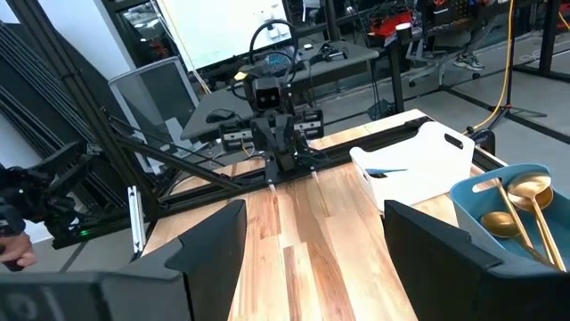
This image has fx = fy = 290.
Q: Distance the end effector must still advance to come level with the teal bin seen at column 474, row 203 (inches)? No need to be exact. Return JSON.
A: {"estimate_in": 11}
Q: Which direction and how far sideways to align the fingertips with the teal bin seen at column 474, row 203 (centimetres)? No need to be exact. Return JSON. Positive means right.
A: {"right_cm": 27}
